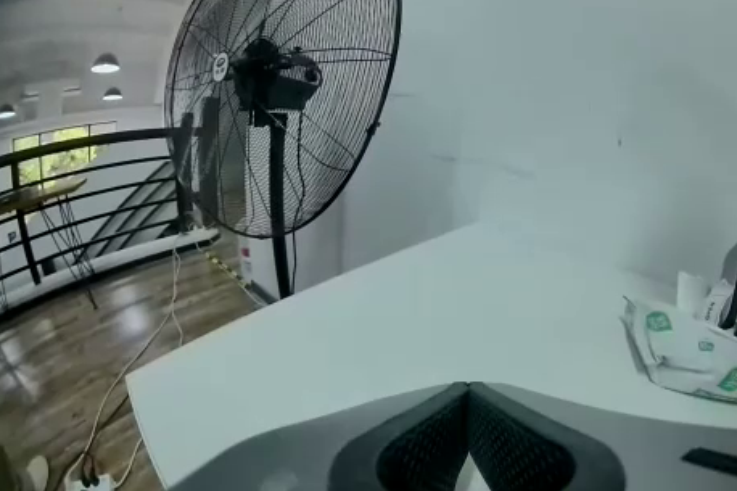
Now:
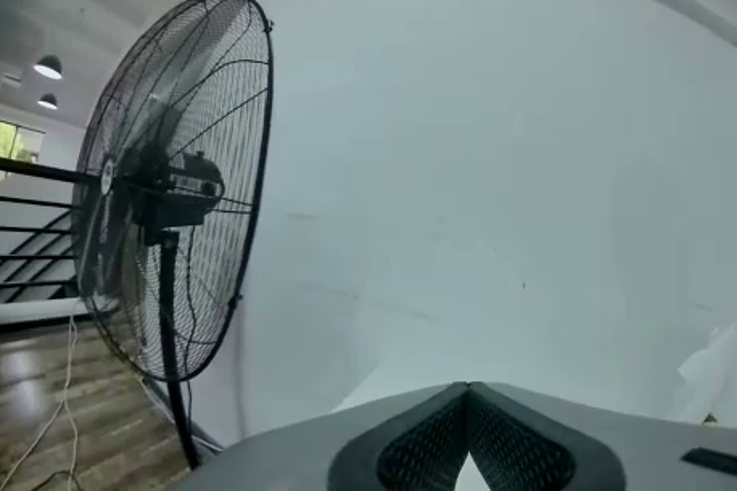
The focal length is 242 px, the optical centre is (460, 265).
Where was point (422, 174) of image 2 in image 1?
[514, 43]
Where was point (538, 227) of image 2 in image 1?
[630, 88]
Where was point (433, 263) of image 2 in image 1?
[529, 121]
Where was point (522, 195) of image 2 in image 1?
[613, 58]
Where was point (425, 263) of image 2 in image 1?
[521, 121]
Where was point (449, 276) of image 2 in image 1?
[544, 132]
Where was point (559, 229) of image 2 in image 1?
[651, 91]
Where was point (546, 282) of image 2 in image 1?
[639, 141]
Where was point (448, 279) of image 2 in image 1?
[543, 135]
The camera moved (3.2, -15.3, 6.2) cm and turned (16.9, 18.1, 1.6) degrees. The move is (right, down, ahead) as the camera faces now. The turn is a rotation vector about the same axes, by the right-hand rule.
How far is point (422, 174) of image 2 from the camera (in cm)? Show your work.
In image 1: (514, 43)
Lens distortion: too large to triangulate
Depth ≈ 49.6 cm
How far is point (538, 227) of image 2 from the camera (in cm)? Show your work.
In image 1: (630, 88)
Lens distortion: too large to triangulate
Depth ≈ 47.8 cm
